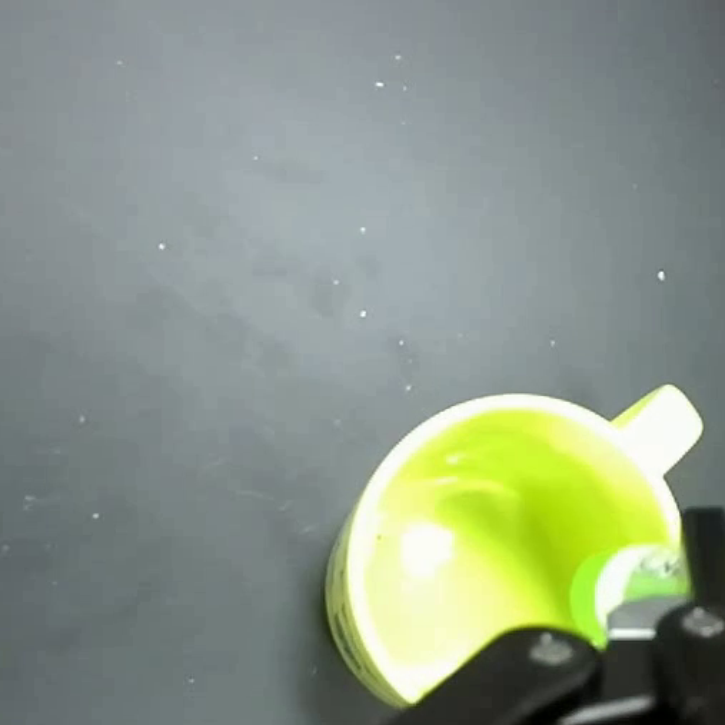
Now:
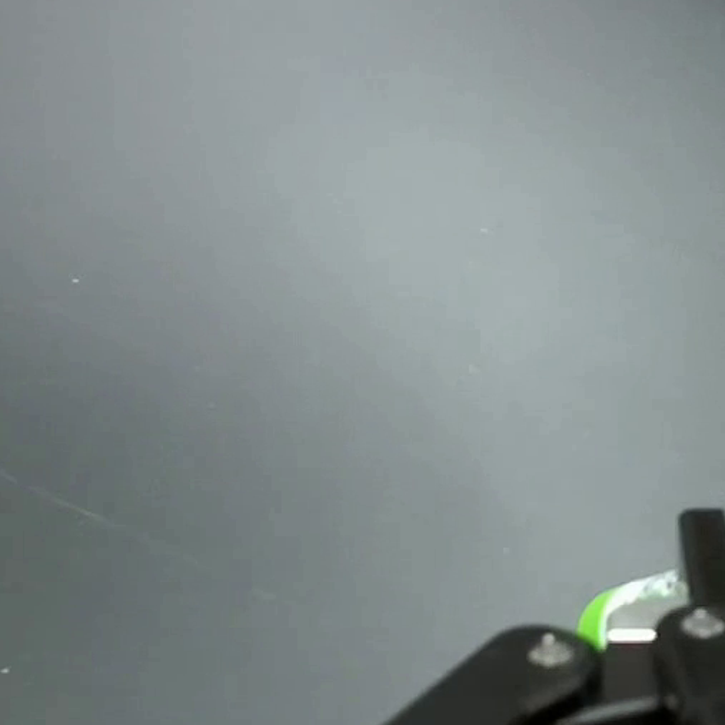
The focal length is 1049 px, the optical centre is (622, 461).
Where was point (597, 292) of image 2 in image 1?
out of view
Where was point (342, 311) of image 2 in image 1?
out of view
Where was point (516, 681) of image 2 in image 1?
on the gripper
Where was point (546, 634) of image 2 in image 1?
on the gripper
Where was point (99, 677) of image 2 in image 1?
out of view
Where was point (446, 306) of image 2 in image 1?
out of view
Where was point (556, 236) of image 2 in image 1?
out of view
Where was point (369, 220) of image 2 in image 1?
out of view
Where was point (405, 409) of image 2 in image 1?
out of view
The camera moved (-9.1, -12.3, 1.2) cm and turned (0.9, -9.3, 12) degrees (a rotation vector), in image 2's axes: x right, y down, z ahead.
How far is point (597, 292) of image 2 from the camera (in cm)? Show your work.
In image 1: out of view, so can't triangulate
Estimated depth: about 38.3 cm
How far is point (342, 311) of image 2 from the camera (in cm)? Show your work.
In image 1: out of view, so can't triangulate
Estimated depth: about 36.8 cm
